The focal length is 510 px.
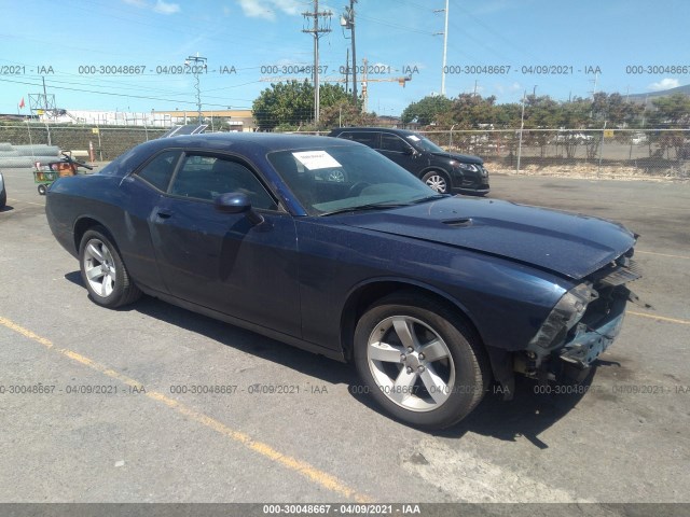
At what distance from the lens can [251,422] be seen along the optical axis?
304 cm

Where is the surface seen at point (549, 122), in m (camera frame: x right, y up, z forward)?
(10.36, 6.91, 26.00)

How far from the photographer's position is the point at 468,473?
2.60 meters

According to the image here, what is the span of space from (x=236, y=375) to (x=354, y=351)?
96cm

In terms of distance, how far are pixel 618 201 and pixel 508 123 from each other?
1644 cm

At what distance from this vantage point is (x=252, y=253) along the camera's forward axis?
3.41 m

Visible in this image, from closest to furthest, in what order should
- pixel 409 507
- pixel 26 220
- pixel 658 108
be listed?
pixel 409 507
pixel 26 220
pixel 658 108

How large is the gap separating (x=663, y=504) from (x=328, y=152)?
3012 millimetres

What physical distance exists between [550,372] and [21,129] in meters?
35.5

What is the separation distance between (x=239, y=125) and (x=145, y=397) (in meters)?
67.5

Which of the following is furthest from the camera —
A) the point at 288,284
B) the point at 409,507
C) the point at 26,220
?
the point at 26,220

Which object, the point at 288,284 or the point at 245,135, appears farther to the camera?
the point at 245,135

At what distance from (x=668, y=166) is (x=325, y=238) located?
2152 centimetres

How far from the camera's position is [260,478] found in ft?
8.39

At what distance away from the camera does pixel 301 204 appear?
11.0 feet

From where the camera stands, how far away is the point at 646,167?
20.6 meters

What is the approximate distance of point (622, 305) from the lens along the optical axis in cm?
315

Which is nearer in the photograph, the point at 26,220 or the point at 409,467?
the point at 409,467

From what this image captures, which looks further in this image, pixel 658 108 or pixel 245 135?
pixel 658 108

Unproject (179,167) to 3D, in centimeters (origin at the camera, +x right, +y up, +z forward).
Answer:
(-132, 73, 410)

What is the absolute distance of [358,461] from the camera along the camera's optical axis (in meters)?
2.68

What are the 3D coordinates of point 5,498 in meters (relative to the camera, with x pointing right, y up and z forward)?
(-1.60, -1.14, 2.43)

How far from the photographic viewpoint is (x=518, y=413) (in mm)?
3125
